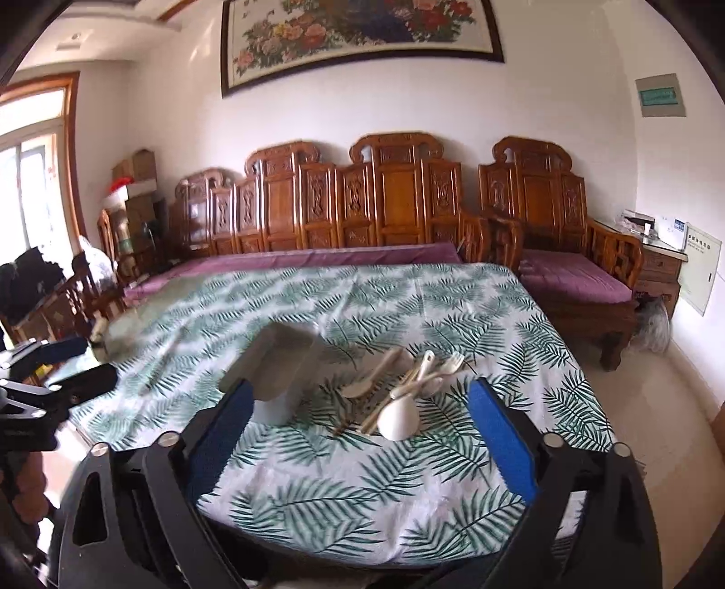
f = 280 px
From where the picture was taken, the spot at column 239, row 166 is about 158.5 cm away.
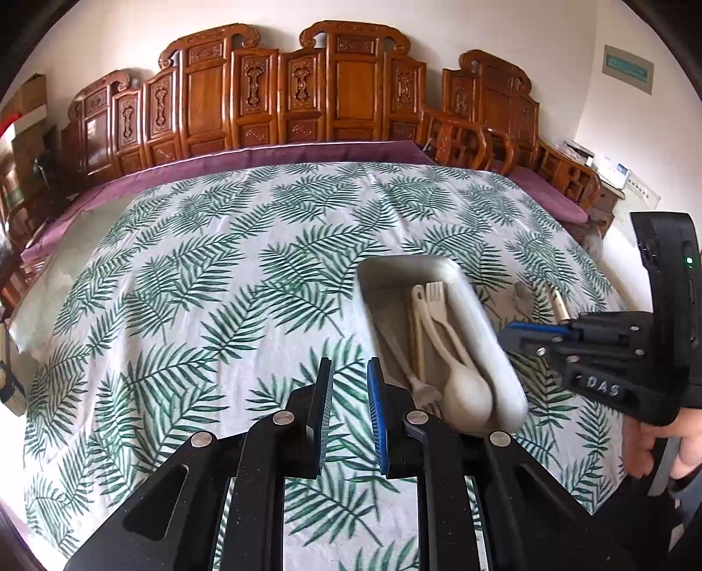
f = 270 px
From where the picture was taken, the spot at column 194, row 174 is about 83.6 cm away.
